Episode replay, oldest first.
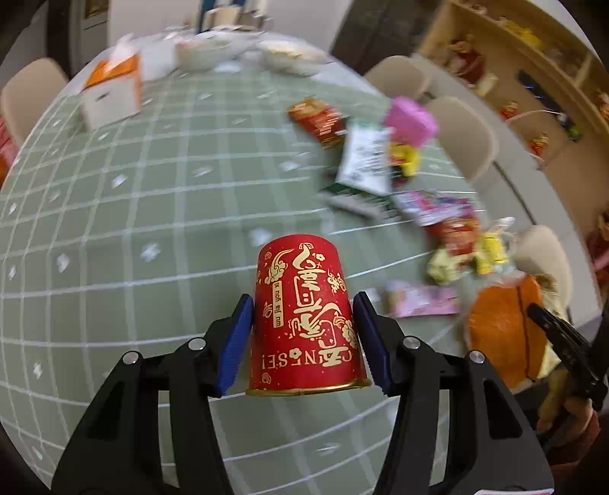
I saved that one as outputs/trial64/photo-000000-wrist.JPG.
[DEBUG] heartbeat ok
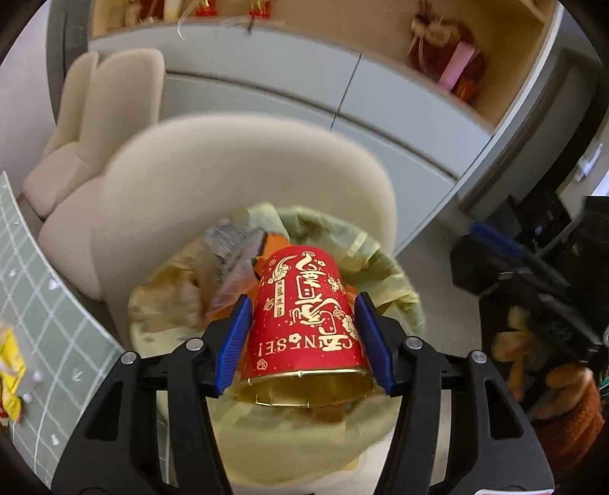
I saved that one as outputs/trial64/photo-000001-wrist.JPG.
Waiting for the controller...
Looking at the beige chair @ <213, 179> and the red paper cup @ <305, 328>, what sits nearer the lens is the red paper cup.
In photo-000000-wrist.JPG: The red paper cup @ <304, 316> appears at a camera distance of 94 millimeters.
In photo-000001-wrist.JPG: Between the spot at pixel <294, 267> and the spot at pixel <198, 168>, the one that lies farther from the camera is the spot at pixel <198, 168>.
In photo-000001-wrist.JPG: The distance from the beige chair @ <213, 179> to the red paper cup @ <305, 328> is 164 millimeters.
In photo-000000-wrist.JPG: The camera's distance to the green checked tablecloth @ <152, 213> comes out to 182 millimeters.
